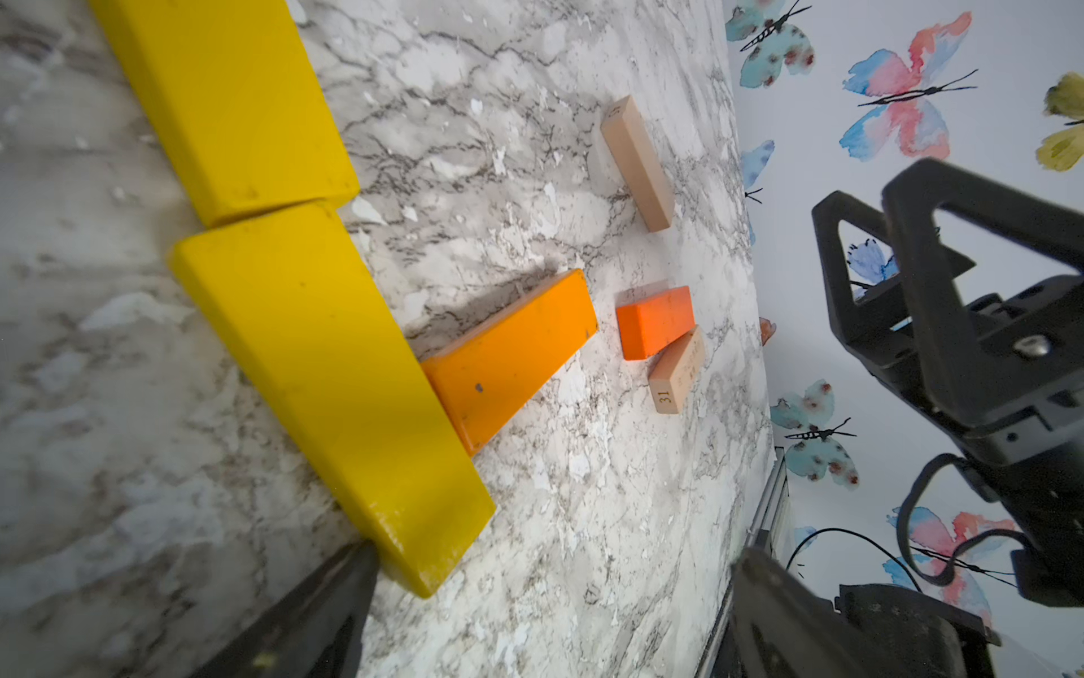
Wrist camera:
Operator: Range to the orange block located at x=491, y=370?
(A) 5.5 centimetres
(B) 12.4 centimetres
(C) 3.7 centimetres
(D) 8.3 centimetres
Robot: B
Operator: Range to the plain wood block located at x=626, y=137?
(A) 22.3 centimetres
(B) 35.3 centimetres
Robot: A
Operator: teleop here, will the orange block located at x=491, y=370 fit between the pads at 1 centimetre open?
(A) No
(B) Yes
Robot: A
